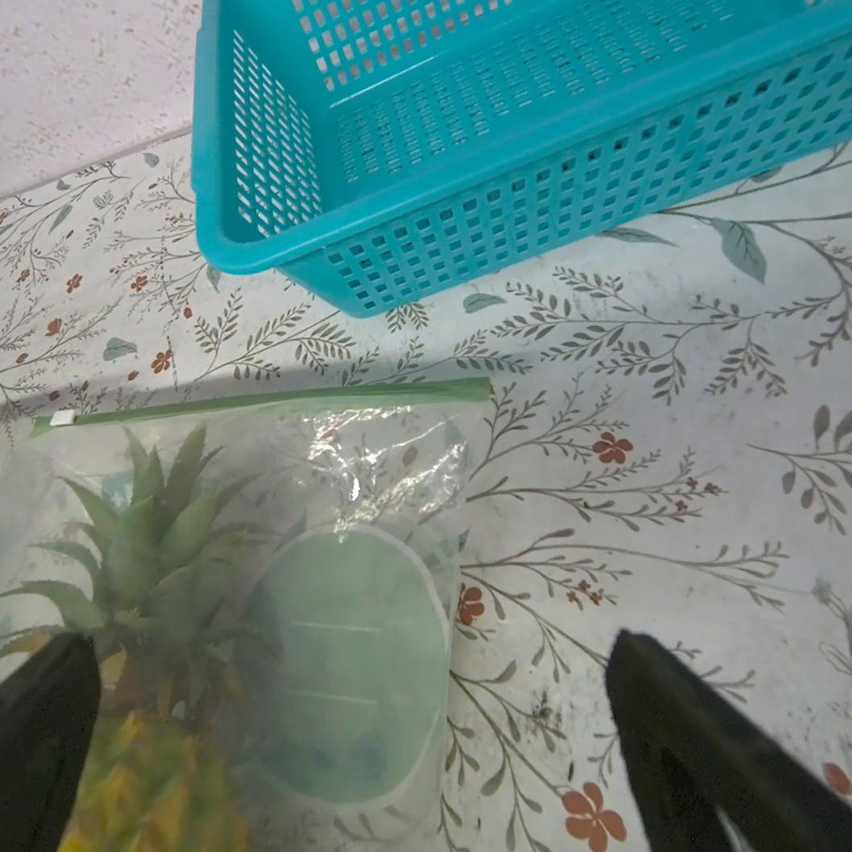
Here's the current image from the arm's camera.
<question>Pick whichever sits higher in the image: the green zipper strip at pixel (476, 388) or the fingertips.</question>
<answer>the green zipper strip at pixel (476, 388)</answer>
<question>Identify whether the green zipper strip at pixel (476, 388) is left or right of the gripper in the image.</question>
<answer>right</answer>
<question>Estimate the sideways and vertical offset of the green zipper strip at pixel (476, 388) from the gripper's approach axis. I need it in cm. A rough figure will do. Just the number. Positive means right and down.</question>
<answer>6, 4</answer>
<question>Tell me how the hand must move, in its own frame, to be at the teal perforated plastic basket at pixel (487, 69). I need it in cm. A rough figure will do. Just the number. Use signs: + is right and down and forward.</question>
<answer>9, -9, 37</answer>
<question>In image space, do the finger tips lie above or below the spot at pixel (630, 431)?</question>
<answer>below</answer>
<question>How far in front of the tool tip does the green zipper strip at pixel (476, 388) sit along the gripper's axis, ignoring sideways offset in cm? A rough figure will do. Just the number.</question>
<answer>16</answer>
